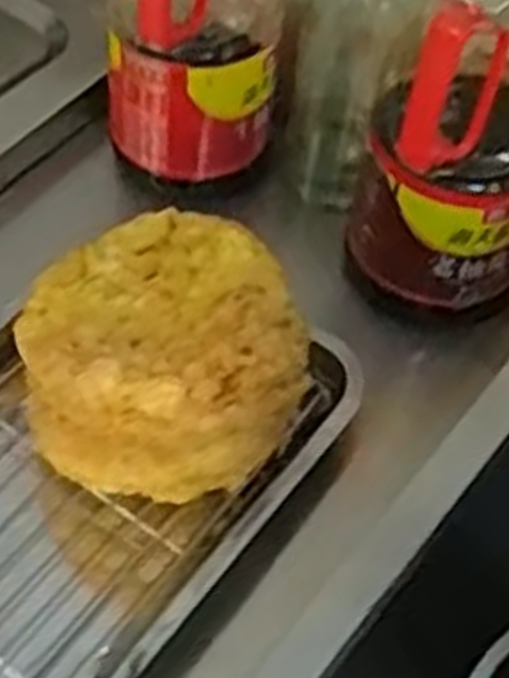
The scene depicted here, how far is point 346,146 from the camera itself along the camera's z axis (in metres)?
0.81

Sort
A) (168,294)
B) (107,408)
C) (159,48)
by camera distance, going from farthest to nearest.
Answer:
1. (159,48)
2. (168,294)
3. (107,408)

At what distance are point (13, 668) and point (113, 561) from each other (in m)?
0.09

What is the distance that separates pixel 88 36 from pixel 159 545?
39.6cm

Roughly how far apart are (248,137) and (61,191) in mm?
170

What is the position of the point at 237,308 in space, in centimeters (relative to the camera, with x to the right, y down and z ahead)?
(-0.9, -1.6, 61.2)

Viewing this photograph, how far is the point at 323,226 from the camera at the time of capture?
85.2 cm

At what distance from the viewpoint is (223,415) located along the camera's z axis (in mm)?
591

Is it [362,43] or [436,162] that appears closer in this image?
[436,162]

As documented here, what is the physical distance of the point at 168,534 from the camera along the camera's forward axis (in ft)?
2.20

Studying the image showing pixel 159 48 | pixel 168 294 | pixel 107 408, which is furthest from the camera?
pixel 159 48

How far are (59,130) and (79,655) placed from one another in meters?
0.39

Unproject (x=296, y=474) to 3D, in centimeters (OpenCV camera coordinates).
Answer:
(2.2, 7.3, 64.6)

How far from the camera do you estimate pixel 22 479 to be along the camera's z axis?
68.9cm

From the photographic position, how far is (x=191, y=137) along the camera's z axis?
2.571 feet

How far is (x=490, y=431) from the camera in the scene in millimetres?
592

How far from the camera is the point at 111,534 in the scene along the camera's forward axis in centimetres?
67.8

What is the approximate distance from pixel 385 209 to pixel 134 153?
18.9 cm

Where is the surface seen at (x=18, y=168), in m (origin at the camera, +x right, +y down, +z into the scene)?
(-0.167, -0.121, 0.829)

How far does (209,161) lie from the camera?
806 millimetres

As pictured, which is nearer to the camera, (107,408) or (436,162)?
(107,408)

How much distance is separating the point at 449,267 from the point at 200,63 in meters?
0.20

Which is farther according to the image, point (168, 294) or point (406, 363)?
point (406, 363)
